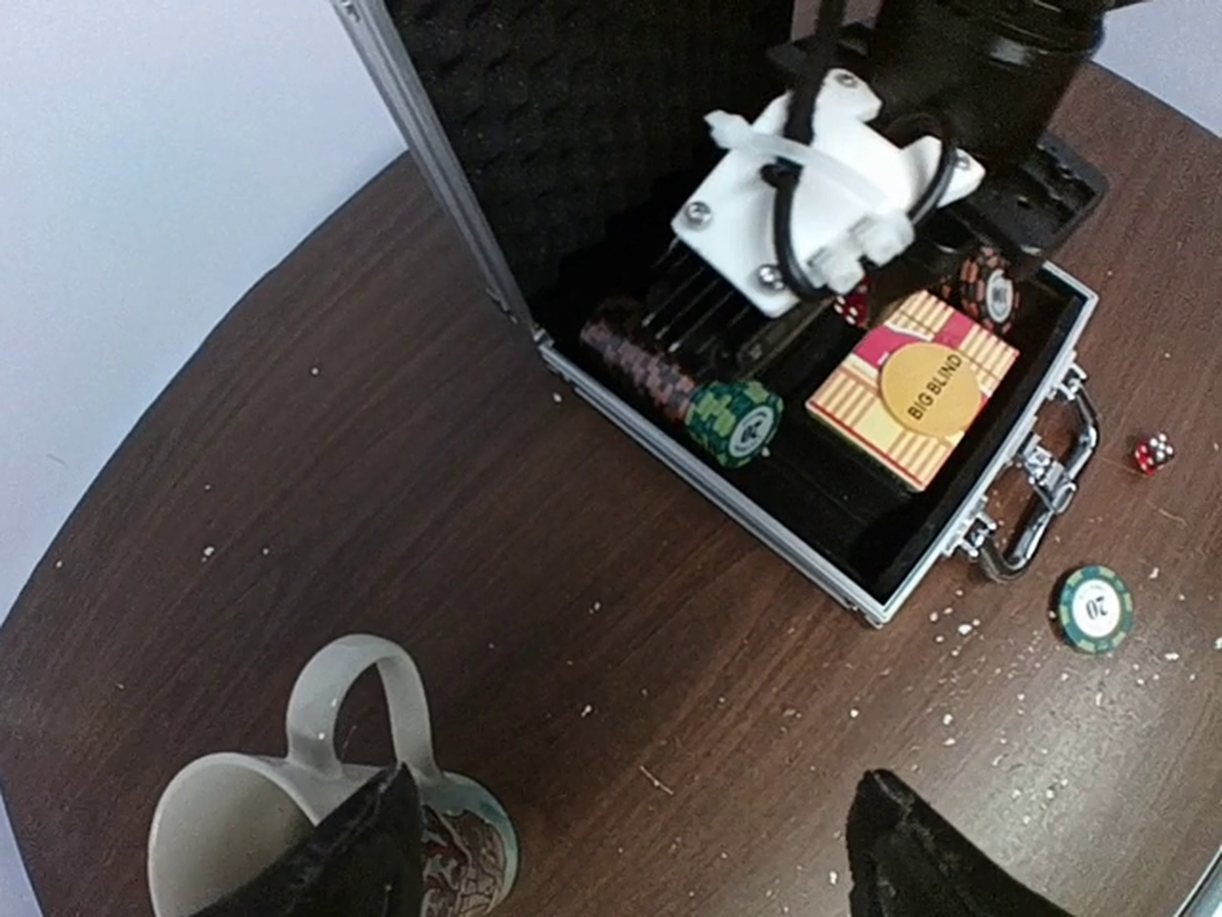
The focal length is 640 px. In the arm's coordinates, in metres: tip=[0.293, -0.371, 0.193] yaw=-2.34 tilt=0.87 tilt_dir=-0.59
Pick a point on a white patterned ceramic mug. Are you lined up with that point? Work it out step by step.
White patterned ceramic mug: pixel (459, 839)
Spot straight below the gripper: (720, 774)
Gap right in the picture ≈ -0.092 m
Gap up in the picture ≈ -0.026 m
Picture right, in the arm's axes = (cos(yaw), sin(yaw)) = (cos(-2.34), sin(-2.34)) = (-0.696, -0.718)
Picture up, in the arm's axes = (-sin(yaw), cos(yaw)) = (0.718, -0.696)
Move = gap right × picture right + gap up × picture up = -0.092 × (-0.696, -0.718) + (-0.026) × (0.718, -0.696) = (0.045, 0.084) m
New position = tip + move = (0.293, -0.371) + (0.045, 0.084) = (0.338, -0.287) m
Length of the move = √(0.045² + 0.084²) = 0.095 m
Lined up (within 0.02 m)? 0.095 ≥ 0.02, so no
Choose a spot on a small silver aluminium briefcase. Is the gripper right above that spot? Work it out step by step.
Small silver aluminium briefcase: pixel (764, 526)
Spot straight below the gripper: (720, 774)
Gap right in the picture ≈ 0.024 m
Gap up in the picture ≈ 0.099 m
Picture right, in the arm's axes = (cos(yaw), sin(yaw)) = (cos(-2.34), sin(-2.34)) = (-0.696, -0.718)
Picture up, in the arm's axes = (-sin(yaw), cos(yaw)) = (0.718, -0.696)
Move = gap right × picture right + gap up × picture up = 0.024 × (-0.696, -0.718) + 0.099 × (0.718, -0.696) = (0.054, -0.086) m
New position = tip + move = (0.293, -0.371) + (0.054, -0.086) = (0.347, -0.457) m
Length of the move = √(0.054² + (-0.086)²) = 0.102 m
Lined up (within 0.02 m)? 0.102 ≥ 0.02, so no
